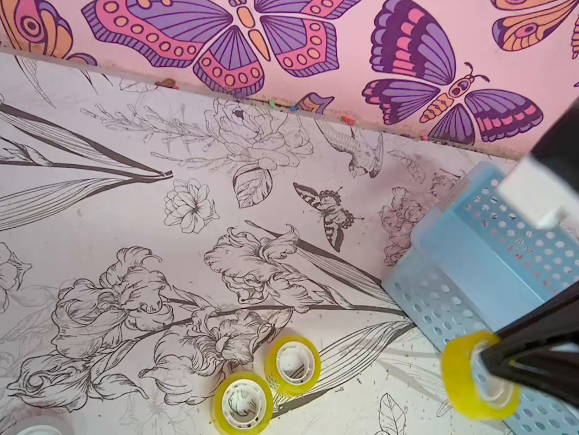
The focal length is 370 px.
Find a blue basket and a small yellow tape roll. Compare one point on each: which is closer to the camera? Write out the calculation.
Blue basket: pixel (484, 267), depth ≈ 48.8 cm
Small yellow tape roll: pixel (301, 356), depth ≈ 34.2 cm
Depths: 34.2 < 48.8
Closer to the camera: small yellow tape roll
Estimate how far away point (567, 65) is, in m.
0.55
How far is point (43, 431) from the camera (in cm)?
24.5
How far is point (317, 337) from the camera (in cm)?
36.1
